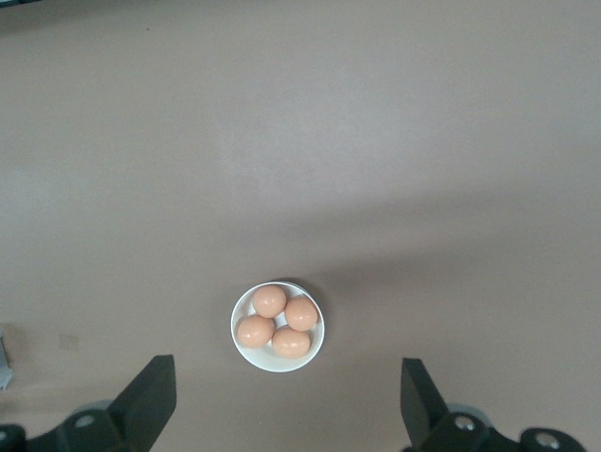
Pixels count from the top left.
**Where's the bowl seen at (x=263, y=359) relative to the claw, left or right?**
left

**tool tip to the brown egg seen at (x=300, y=312), distance please**
12.3 inches

**How far does the hand need to go straight ahead to be even with the bowl?**
12.6 inches

